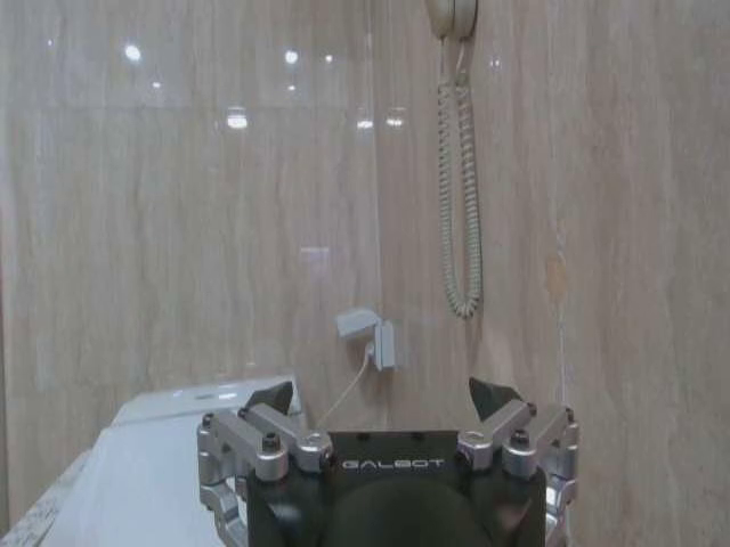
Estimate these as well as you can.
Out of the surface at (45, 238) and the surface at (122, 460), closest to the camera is the surface at (122, 460).
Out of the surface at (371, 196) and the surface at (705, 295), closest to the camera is the surface at (705, 295).
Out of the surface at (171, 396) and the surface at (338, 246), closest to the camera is the surface at (171, 396).
